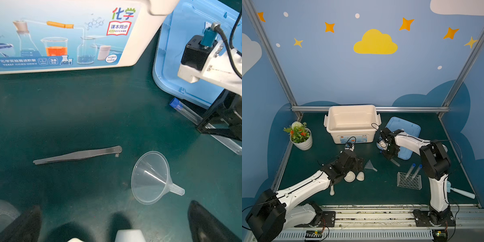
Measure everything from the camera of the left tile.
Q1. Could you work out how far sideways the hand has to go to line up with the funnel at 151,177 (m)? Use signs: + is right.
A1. 0.059

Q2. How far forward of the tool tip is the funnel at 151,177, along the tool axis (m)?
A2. 0.100

